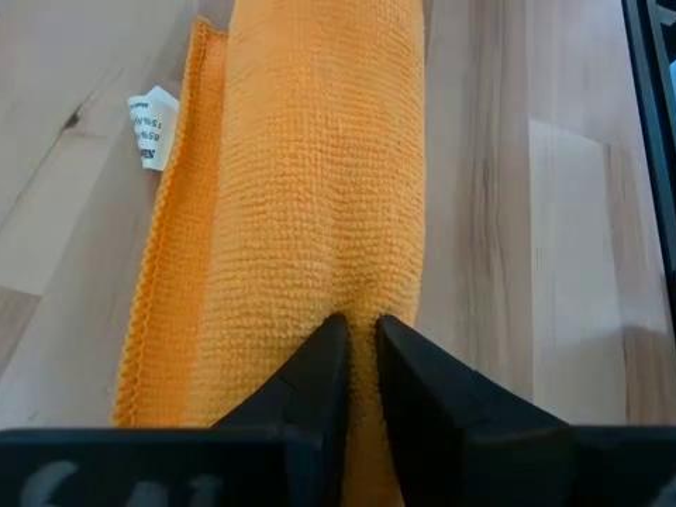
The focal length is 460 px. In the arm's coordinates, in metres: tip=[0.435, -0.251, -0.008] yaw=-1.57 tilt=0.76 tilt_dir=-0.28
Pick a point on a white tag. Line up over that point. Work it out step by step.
White tag: pixel (148, 127)
Going straight down, the gripper lands at: (355, 337)
Offset right in the picture: about -0.054 m
Offset up in the picture: about 0.049 m
Picture right, in the arm's axes = (cos(yaw), sin(yaw)) = (cos(-1.57), sin(-1.57)) = (0.001, -1.000)
Picture up, in the arm's axes = (-sin(yaw), cos(yaw)) = (1.000, 0.001)
Move = offset right * picture right + offset up * picture up = -0.054 * (0.001, -1.000) + 0.049 * (1.000, 0.001) = (0.049, 0.054) m
Goal = tip + move = (0.435, -0.251) + (0.049, 0.054) = (0.484, -0.197) m
Distance to move = sqrt(0.049^2 + 0.054^2) = 0.073 m
Lined up before the move (within 0.02 m)? 0.073 >= 0.02, so no
